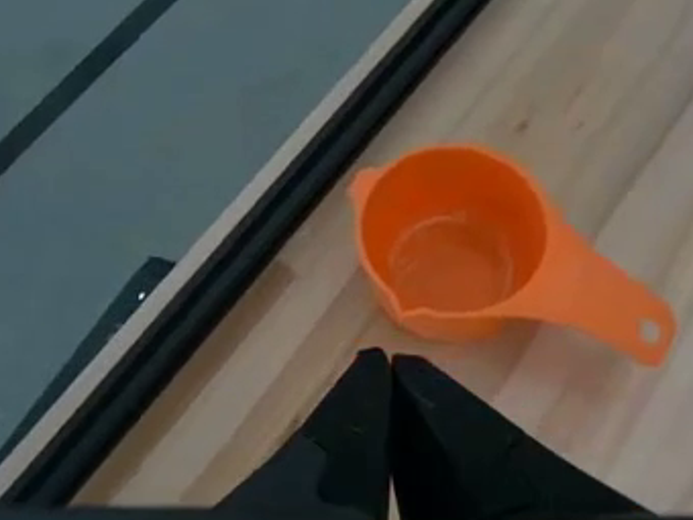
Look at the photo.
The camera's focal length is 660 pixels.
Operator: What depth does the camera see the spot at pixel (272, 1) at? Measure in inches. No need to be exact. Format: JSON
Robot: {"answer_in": 64}
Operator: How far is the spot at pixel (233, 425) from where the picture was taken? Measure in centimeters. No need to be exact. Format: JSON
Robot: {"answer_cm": 32}
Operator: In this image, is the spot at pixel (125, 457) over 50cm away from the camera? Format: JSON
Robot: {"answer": false}
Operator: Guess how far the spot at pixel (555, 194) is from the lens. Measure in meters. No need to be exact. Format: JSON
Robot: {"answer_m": 0.35}
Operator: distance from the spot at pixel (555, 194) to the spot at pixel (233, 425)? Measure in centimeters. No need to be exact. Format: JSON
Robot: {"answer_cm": 20}
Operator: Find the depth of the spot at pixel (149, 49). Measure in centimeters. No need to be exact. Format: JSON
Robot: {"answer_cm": 159}
